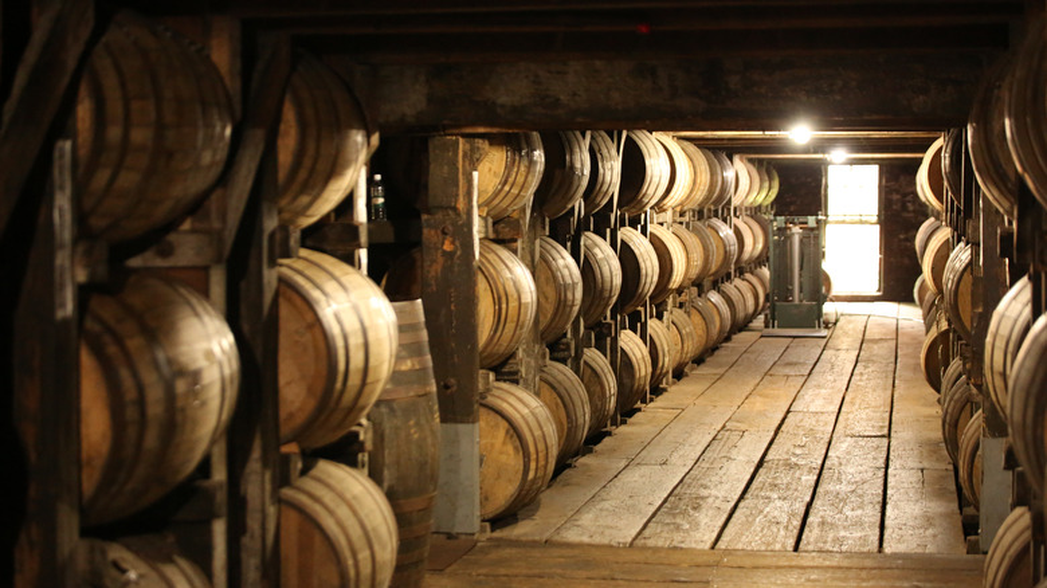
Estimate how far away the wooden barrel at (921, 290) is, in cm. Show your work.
Edges: (923, 275), (914, 302)
True size ≈ 33.9 cm
Size in pixels = √((923 - 914)² + (302 - 275)²) = 28 px
Focal length ≈ 1350 px
Depth = focal length × true size / size in pixels = 1350 × 33.9 / 28 = 1634.5 cm
